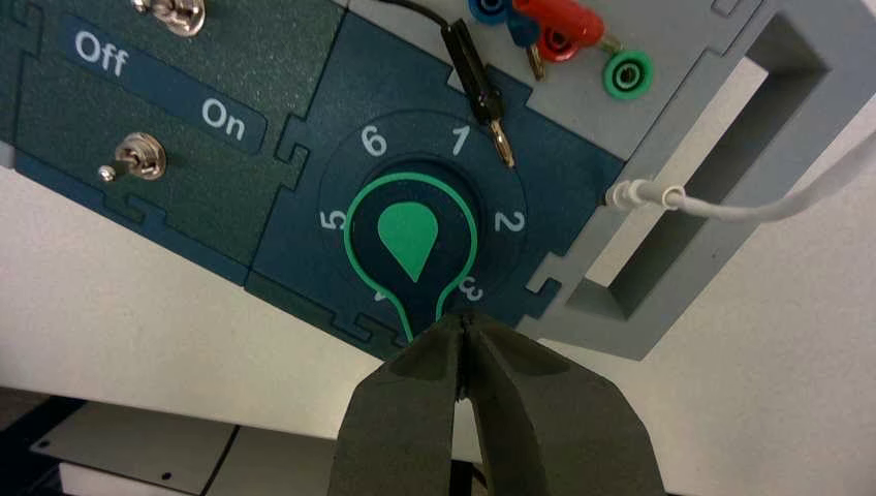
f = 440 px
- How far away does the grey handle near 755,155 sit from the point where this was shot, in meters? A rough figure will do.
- 0.13 m.
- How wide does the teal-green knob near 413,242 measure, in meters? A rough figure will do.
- 0.04 m.
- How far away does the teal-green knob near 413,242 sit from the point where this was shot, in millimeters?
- 135 mm.
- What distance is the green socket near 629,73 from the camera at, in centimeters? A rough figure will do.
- 13 cm.
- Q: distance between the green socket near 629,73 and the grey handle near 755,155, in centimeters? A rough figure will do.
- 5 cm.
